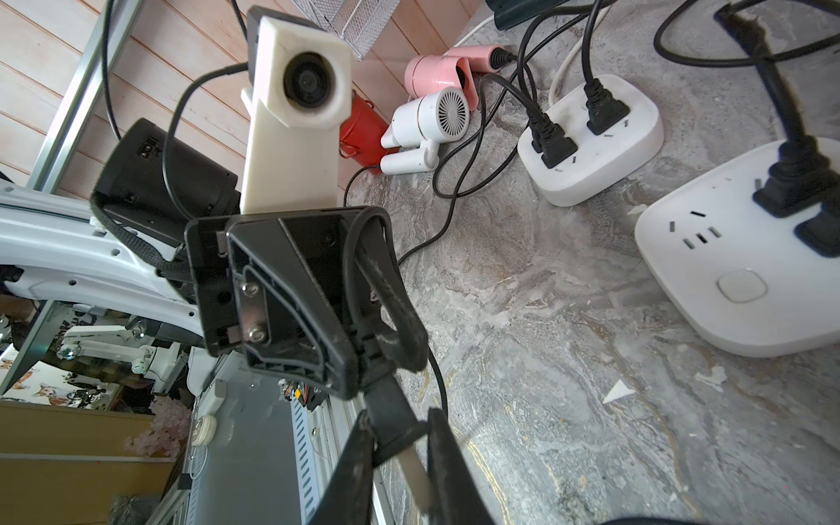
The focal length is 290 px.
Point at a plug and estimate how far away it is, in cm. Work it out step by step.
Position in the image: (608, 110)
Opposite edges: (585, 85), (613, 124)
Size in the image = sqrt((613 - 585)^2 + (124 - 85)^2) = 48 px
Real size ≈ 3.8 cm
Distance = focal length * real size / size in the image = 290 * 3.8 / 48 = 23.0 cm
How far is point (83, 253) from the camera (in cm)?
27.4
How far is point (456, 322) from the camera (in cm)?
31.5
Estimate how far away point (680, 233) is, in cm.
18.2
